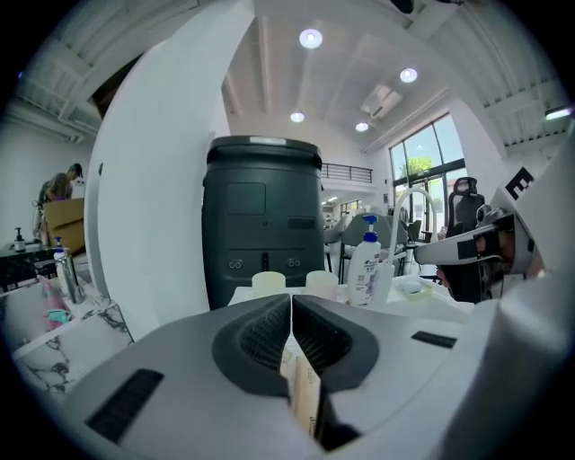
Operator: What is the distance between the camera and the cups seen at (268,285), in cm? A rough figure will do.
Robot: Around 30 centimetres
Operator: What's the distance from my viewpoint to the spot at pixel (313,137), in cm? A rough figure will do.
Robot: Around 511 centimetres
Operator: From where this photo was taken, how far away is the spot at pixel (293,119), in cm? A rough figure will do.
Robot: Around 454 centimetres
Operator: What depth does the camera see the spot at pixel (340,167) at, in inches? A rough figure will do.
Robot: Around 225 inches
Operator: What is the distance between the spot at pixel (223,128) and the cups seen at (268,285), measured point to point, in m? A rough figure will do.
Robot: Around 3.03 metres
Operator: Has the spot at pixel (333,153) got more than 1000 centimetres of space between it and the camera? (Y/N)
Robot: N
